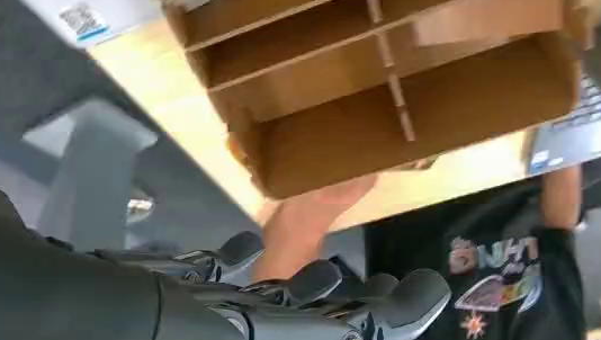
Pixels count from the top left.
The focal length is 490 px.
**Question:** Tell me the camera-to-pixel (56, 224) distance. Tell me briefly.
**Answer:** It's about 53.1 inches away.

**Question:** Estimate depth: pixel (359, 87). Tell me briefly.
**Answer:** The camera is 12.9 inches from pixel (359, 87).

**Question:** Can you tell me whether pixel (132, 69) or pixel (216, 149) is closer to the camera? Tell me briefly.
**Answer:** Pixel (132, 69) is nearer the lens.

